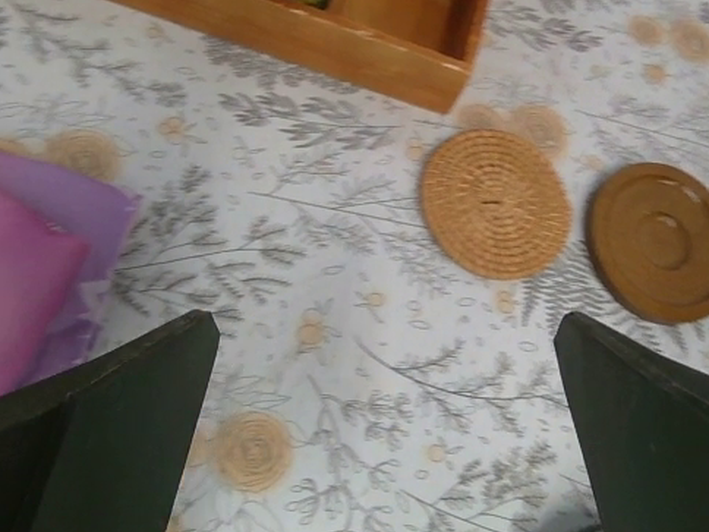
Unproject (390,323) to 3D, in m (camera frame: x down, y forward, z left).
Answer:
(0.032, 0.321, -0.020)

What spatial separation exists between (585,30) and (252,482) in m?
0.377

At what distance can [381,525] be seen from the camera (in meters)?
0.290

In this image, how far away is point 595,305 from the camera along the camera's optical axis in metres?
0.343

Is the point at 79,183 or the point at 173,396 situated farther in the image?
the point at 79,183

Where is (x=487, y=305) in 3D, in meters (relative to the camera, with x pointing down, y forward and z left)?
(0.023, 0.332, -0.078)

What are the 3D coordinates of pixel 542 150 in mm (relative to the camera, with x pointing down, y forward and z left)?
(-77, 369, -125)

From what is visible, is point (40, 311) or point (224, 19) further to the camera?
point (224, 19)

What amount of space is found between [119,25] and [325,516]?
0.303m

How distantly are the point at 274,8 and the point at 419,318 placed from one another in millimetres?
190

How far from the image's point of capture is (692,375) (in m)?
0.096

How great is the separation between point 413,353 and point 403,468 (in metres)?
0.060

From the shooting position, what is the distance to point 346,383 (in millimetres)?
308

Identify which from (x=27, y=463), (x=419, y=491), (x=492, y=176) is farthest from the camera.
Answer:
(x=492, y=176)

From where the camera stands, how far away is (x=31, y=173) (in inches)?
11.62

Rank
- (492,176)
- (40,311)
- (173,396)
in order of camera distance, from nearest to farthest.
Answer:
(173,396)
(40,311)
(492,176)

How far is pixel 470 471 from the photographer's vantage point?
0.304m

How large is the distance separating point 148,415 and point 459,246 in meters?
0.245

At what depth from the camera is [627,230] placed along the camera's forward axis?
0.353m

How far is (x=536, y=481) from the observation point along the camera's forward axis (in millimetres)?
308

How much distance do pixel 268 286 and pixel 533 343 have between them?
156 mm

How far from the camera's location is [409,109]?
1.188 feet
